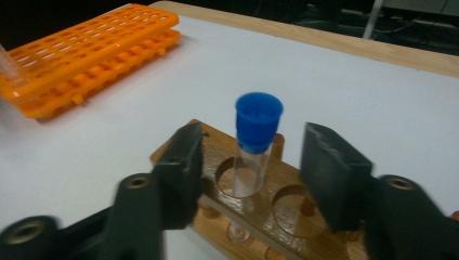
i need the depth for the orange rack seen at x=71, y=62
28.1 centimeters
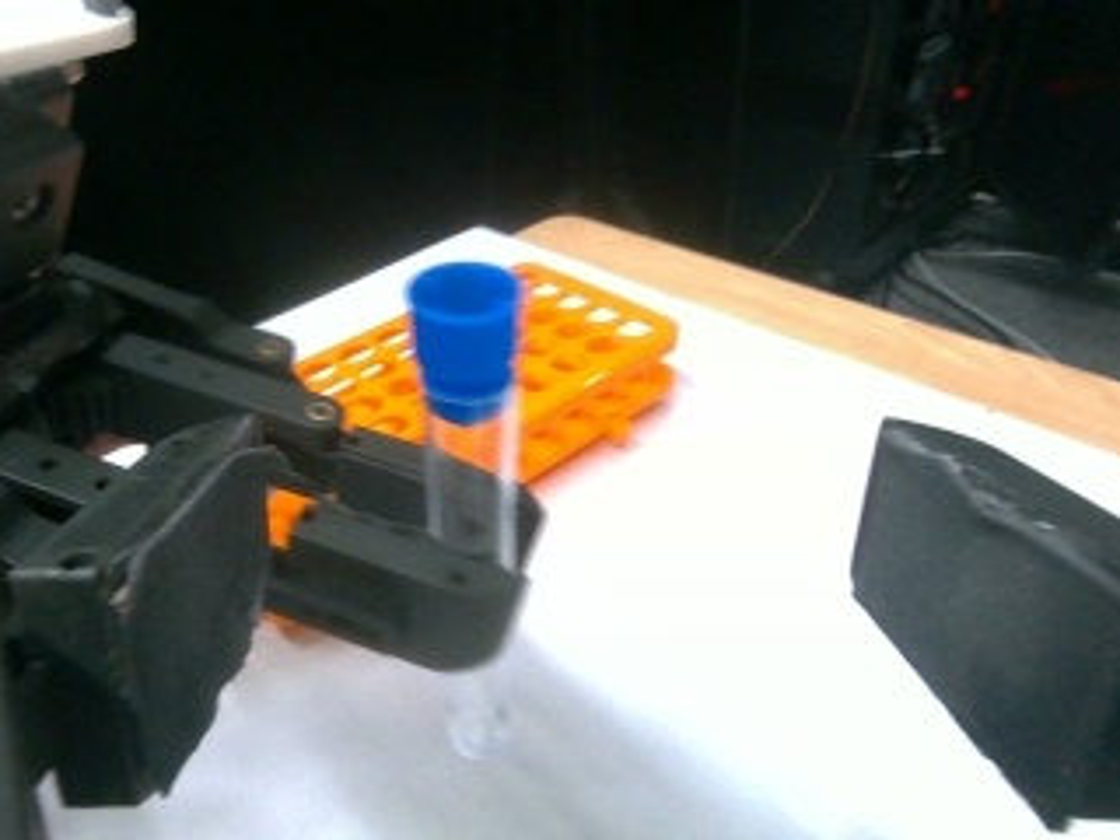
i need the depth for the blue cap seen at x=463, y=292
10.7 centimeters
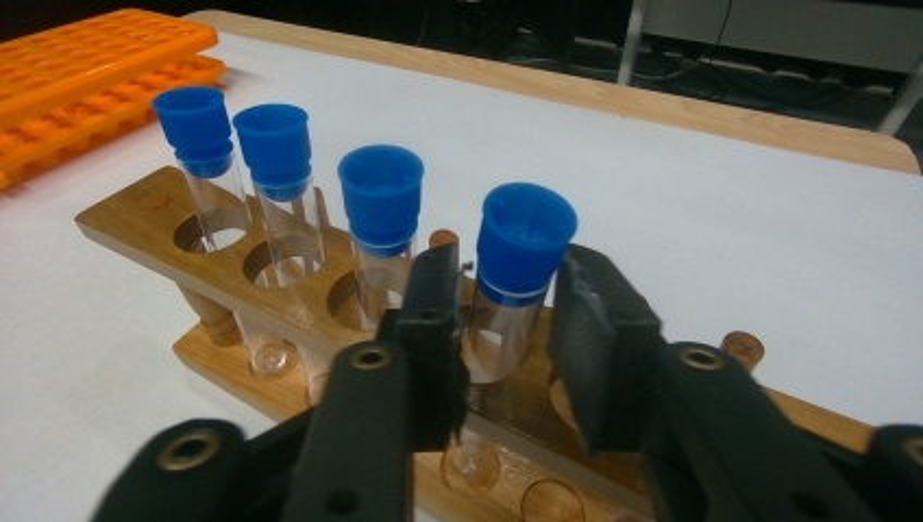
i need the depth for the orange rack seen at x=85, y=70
32.7 centimeters
